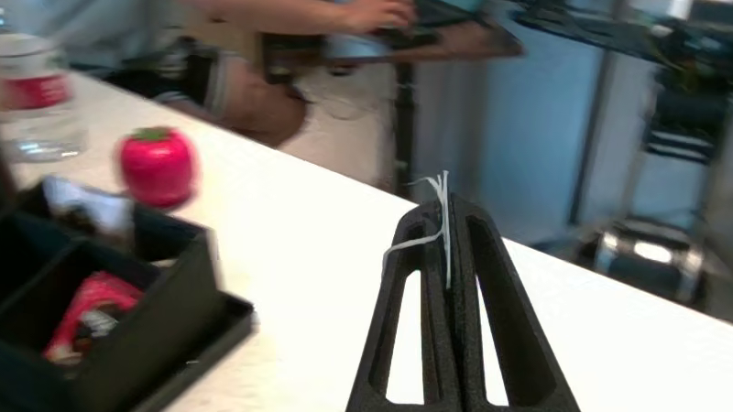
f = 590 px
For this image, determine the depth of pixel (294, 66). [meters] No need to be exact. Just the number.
1.24

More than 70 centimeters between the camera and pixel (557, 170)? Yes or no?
Yes

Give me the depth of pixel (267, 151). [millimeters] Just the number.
694

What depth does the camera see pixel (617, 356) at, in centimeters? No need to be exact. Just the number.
40

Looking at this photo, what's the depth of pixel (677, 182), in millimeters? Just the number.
1262

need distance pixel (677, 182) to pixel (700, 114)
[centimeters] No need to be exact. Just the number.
21

